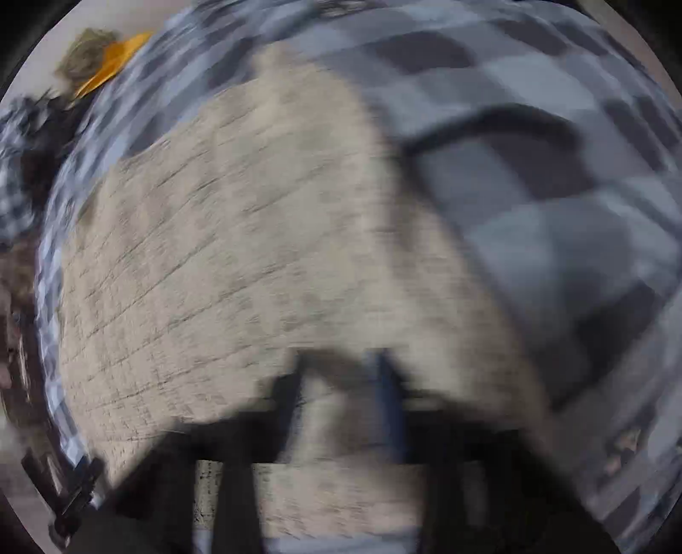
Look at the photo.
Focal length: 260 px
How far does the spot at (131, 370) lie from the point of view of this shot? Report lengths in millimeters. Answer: around 193 mm
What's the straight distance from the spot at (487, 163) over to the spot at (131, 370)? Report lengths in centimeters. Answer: around 34.9 cm
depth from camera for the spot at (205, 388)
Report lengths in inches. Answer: around 6.5 in
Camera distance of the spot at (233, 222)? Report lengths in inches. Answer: around 6.4 in
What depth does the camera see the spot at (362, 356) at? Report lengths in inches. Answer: around 5.4 in
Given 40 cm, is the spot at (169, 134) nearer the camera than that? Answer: yes
